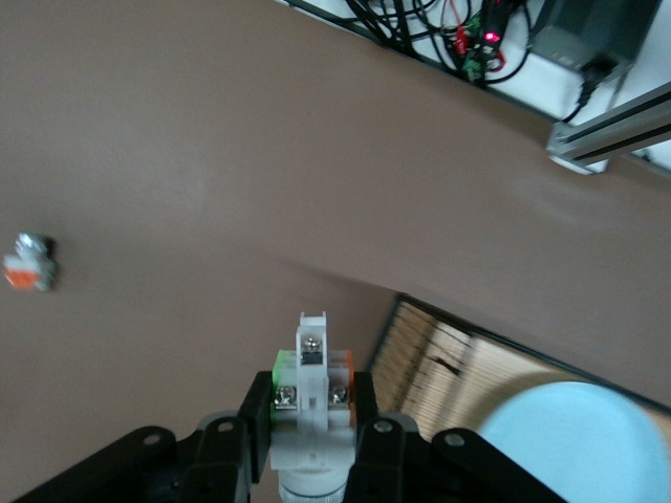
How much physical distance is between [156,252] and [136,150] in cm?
12.8

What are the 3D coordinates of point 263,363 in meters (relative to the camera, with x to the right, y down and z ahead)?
(-0.094, 0.134, 0.509)

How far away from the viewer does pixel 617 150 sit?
1.470 ft

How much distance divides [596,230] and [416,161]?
252 millimetres

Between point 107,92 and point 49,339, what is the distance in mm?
312

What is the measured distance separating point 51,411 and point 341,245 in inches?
16.21

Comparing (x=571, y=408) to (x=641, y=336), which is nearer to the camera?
(x=571, y=408)

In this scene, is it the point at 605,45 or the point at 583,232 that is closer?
the point at 605,45

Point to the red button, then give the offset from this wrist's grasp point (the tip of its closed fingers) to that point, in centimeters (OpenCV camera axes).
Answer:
[492,37], offset (19.8, -33.0, 32.9)

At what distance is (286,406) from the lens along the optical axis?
0.142 metres

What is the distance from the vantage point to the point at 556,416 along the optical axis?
36.1 cm

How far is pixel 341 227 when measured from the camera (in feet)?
1.678

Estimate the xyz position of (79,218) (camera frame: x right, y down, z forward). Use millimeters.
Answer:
(-320, -46, 496)

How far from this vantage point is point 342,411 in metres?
0.140

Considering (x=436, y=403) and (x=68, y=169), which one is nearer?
(x=436, y=403)

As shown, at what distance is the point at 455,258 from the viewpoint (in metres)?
0.518

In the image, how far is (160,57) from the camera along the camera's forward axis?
0.498 m

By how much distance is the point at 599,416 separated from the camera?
14.17 inches
